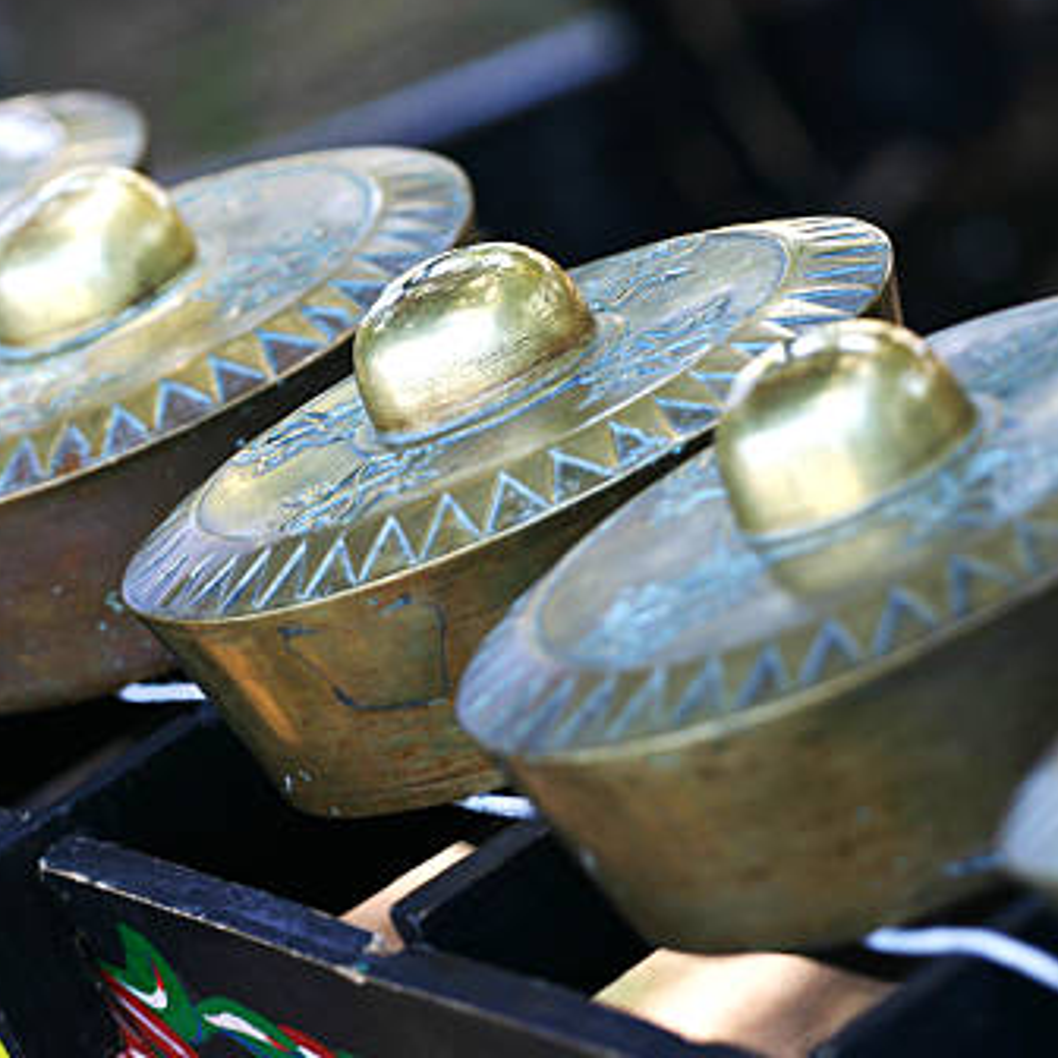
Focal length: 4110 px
### What is the direct line distance between the golden knob at column 836, row 423 and point column 952, row 788?
Approximately 3.3 inches

### Could you estimate how much farther the brass gong at column 464, row 486 is from the camera than point column 914, row 675?
Approximately 5.4 inches

### Please report the distance between the lens and the golden knob at column 836, row 423.
Approximately 35.7 inches

### Depth estimate for point column 952, row 788, please.
Approximately 34.9 inches

### what depth is point column 568, row 675 at
Approximately 36.4 inches

### what is distance of point column 602, row 511 to the camera
Approximately 39.5 inches

